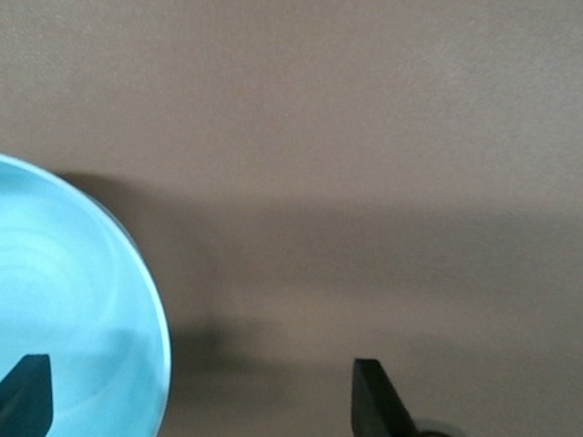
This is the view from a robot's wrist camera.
From the viewpoint of this photo, point [205, 196] is 0.182 m away.
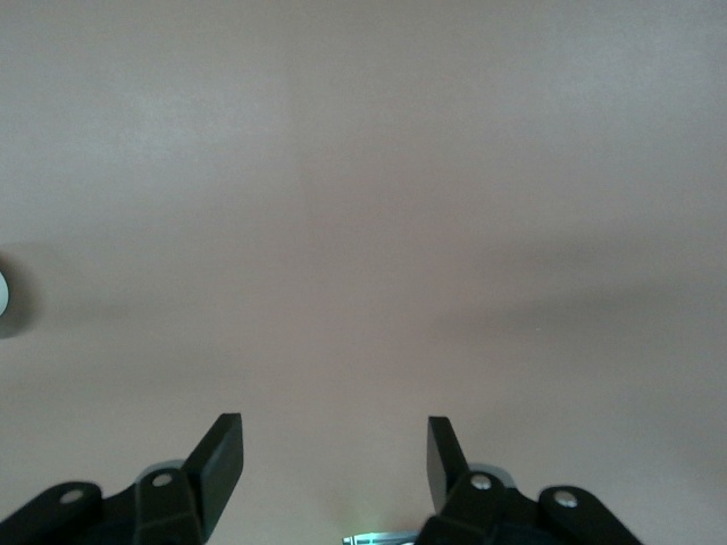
From the viewpoint of this photo, point [250, 100] is 0.503 m away.
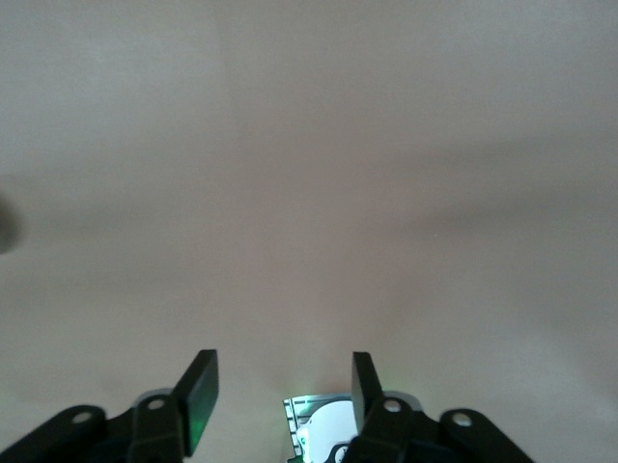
From the viewpoint of this photo, point [19, 120] is 0.524 m away.
